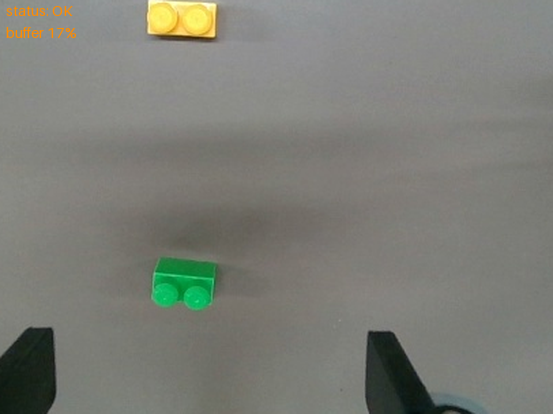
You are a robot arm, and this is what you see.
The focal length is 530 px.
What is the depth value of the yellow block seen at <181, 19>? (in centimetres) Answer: 48.1 cm
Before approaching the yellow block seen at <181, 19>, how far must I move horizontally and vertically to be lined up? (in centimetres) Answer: 4.9 cm to the left, 14.5 cm up
